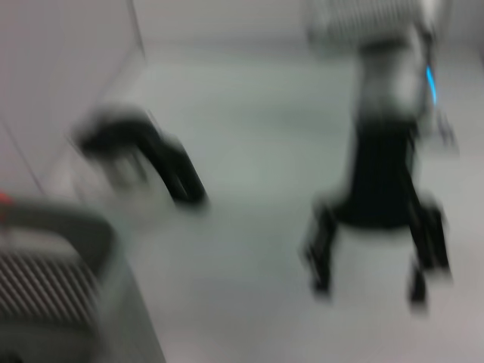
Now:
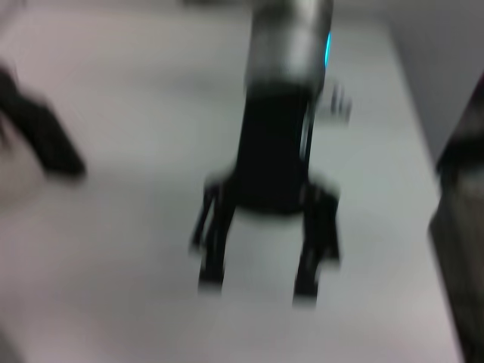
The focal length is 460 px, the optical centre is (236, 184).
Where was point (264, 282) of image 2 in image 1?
[373, 294]
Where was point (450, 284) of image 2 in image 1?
out of view
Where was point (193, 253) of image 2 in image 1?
[307, 267]
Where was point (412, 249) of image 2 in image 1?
out of view
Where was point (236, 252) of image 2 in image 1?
[344, 267]
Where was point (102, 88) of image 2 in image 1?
[211, 125]
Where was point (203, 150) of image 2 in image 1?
[305, 175]
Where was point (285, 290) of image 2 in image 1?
[394, 300]
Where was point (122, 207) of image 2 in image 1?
[239, 229]
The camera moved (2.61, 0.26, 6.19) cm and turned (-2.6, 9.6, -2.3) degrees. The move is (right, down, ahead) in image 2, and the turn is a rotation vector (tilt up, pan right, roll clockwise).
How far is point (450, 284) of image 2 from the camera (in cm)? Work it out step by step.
In image 1: out of view, so can't triangulate
Depth ~ 116.6 cm
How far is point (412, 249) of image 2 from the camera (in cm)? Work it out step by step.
In image 1: out of view, so can't triangulate
Depth ~ 42.4 cm
